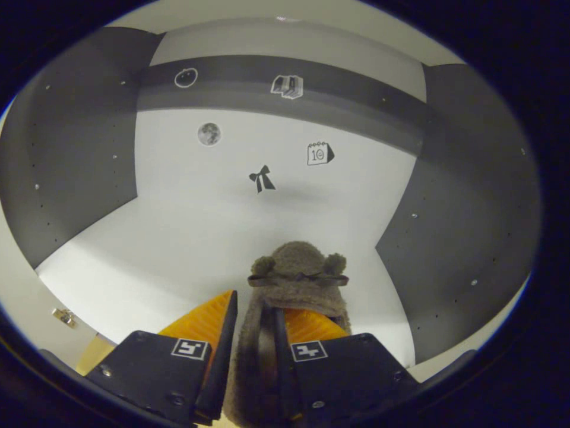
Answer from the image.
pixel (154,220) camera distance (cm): 26.3
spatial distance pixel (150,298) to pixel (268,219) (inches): 9.0
